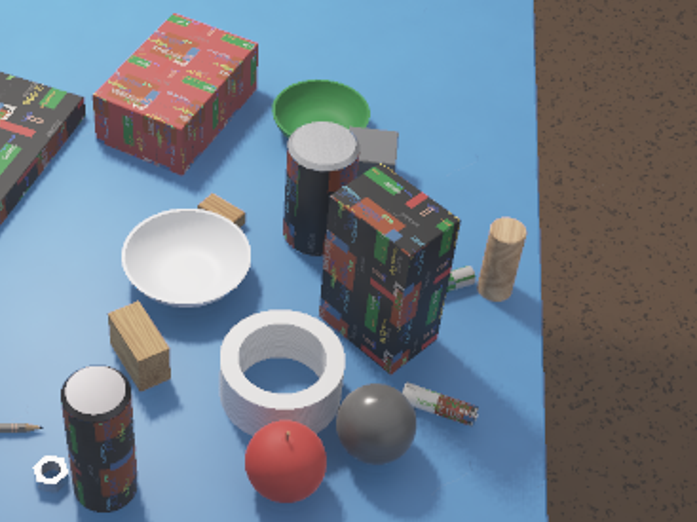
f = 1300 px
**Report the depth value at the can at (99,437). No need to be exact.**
Around 1.0 m.

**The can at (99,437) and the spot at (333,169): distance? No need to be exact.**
Around 0.3 m.

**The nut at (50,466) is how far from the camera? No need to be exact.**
Around 1.1 m.

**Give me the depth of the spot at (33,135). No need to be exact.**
Around 1.3 m.

